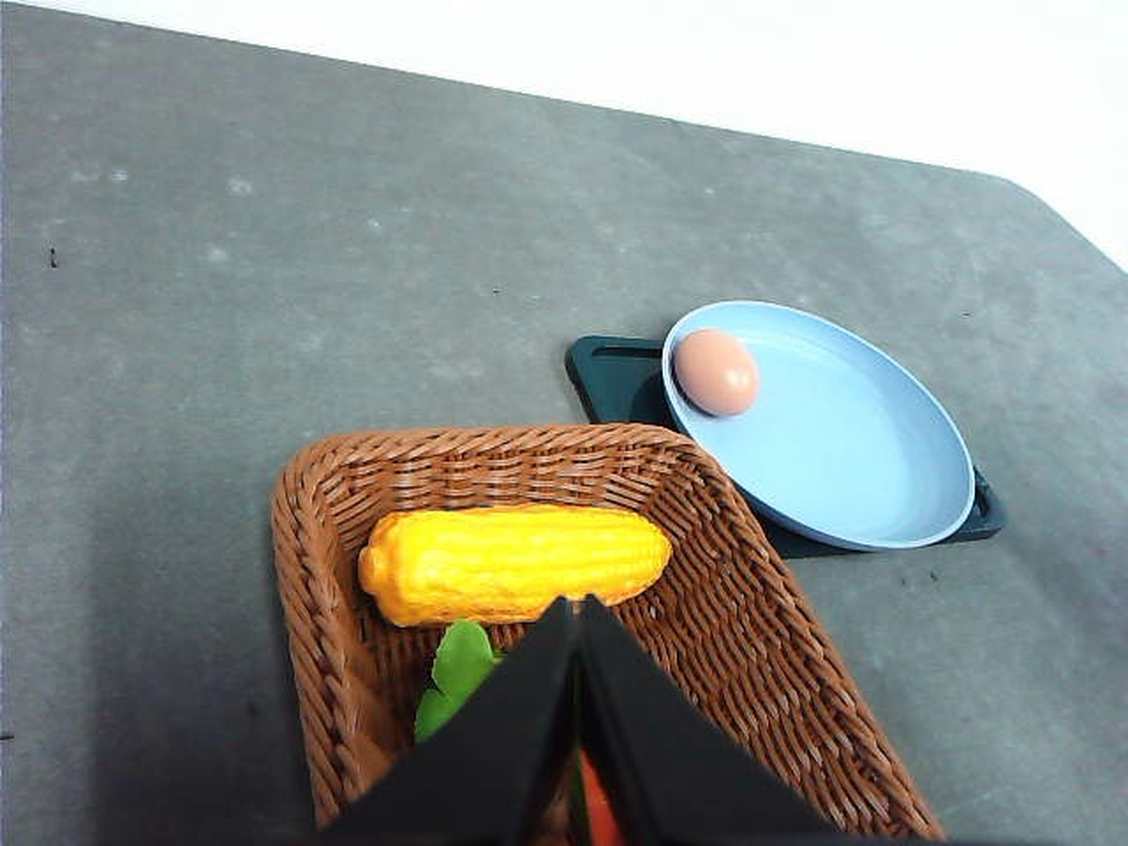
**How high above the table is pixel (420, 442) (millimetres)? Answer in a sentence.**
It's 65 mm up.

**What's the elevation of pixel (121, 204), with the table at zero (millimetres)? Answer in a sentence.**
Its height is 0 mm.

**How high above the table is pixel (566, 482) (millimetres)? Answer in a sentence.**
Its height is 44 mm.

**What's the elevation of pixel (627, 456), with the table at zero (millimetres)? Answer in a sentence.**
Its height is 56 mm.

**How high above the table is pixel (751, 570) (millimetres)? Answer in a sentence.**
Its height is 58 mm.

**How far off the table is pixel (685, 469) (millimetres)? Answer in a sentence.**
Its height is 58 mm.

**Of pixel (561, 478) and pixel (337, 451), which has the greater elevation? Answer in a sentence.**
Pixel (337, 451) is higher.

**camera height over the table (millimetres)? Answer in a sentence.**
It's 302 mm up.

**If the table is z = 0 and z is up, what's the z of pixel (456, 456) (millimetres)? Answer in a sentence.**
It's 59 mm up.

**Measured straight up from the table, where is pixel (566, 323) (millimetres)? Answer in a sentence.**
It's 0 mm up.

